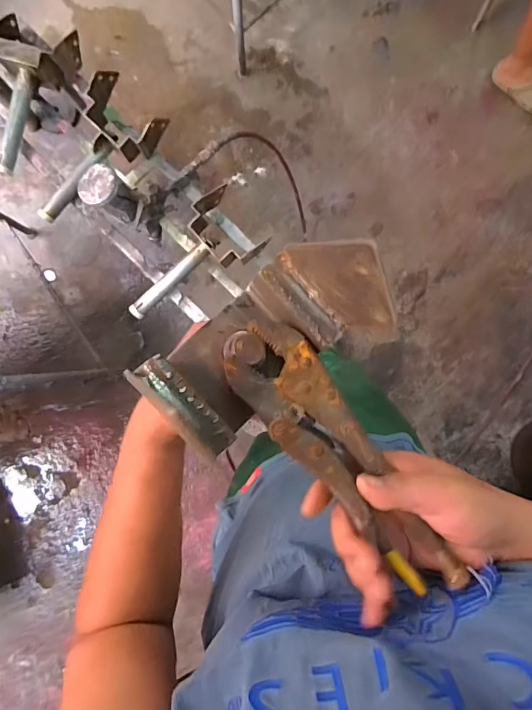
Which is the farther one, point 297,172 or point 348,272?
point 297,172

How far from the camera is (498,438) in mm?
1456

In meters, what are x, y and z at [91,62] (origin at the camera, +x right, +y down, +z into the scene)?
(-0.622, -1.044, 1.485)

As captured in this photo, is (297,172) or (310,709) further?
(297,172)

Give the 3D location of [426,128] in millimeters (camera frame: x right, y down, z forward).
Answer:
(571, -807, 1481)

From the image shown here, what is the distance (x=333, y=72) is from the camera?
4.902 ft

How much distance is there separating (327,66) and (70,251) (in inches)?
44.62

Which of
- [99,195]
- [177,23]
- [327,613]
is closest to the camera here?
[327,613]

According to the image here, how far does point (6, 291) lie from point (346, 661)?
1.616 m

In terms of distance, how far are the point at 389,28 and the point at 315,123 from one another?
0.460m

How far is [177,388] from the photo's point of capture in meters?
0.265

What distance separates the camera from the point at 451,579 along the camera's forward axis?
0.950 feet

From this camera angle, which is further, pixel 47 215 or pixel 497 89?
pixel 497 89

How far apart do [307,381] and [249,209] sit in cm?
132.0

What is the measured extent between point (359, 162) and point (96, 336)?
1152mm

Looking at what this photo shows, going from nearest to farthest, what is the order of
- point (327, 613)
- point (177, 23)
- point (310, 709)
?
point (310, 709), point (327, 613), point (177, 23)

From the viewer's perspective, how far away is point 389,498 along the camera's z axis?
268mm

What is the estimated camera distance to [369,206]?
1514 mm

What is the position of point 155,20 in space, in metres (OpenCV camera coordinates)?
(-0.392, -1.184, 1.473)

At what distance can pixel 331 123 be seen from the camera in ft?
5.036

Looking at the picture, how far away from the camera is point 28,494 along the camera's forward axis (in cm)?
148.3

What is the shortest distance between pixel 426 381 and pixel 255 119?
1.123 meters

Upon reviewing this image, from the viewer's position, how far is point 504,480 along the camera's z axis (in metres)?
1.423
